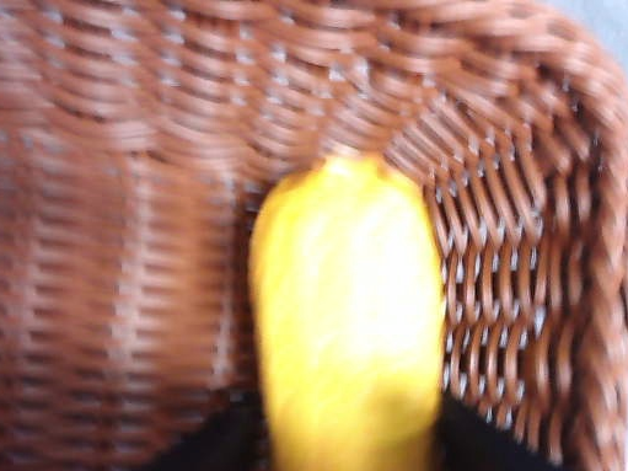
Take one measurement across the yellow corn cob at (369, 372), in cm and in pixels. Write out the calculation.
Real size ≈ 3.8 cm
Endpoints: (259, 372), (440, 372)
Size in the image = 440 - 259 = 181 px
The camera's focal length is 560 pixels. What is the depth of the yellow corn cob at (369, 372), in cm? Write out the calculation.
Depth = focal length * real size / size in the image = 560 * 3.8 / 181 = 11.8 cm
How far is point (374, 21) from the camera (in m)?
0.117
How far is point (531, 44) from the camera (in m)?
0.120
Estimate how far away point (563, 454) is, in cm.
13.8
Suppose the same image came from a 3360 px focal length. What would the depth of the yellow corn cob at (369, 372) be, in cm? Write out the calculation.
Depth = focal length * real size / size in the image = 3360 * 3.8 / 181 = 70.5 cm
